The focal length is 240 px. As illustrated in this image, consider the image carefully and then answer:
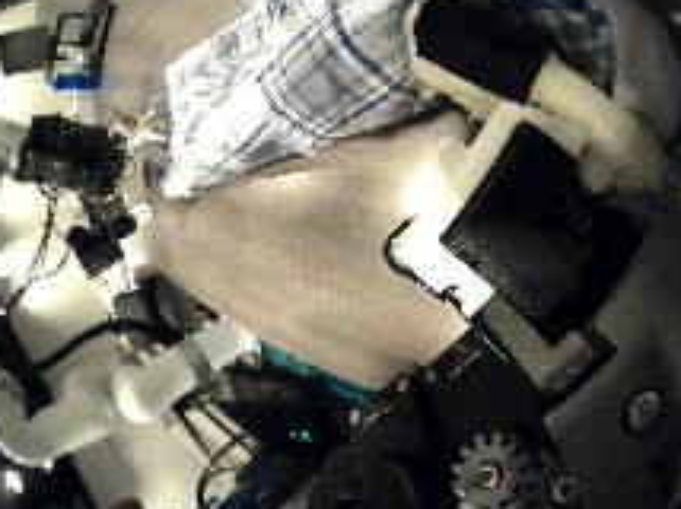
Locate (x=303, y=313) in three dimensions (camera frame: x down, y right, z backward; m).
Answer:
(0.074, -0.045, -0.294)

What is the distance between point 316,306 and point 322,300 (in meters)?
0.015

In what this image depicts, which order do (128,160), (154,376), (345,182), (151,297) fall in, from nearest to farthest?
(345,182) < (128,160) < (154,376) < (151,297)

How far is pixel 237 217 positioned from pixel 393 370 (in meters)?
0.269

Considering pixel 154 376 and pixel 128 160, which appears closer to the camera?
pixel 128 160

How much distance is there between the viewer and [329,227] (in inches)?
9.23

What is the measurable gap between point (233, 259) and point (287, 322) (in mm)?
121

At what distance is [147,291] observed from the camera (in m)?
1.326

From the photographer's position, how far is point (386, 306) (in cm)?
23.3

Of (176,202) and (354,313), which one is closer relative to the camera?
(354,313)

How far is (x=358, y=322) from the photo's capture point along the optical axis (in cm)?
25.7

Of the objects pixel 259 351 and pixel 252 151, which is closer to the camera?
pixel 252 151

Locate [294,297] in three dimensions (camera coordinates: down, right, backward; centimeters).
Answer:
(5.4, -5.6, -29.2)

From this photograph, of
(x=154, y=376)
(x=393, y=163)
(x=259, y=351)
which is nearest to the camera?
(x=393, y=163)

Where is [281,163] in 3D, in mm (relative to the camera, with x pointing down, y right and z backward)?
(-95, -62, -237)

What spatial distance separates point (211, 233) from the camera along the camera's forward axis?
34.3 cm

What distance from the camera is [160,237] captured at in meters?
0.454

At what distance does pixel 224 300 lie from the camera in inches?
15.14

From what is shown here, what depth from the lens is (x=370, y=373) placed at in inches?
10.79

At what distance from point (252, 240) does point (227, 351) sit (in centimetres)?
32.0

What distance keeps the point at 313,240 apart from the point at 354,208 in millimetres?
60

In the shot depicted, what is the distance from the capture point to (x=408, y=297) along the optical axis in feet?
0.716

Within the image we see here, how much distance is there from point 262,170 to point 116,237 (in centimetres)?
23.2
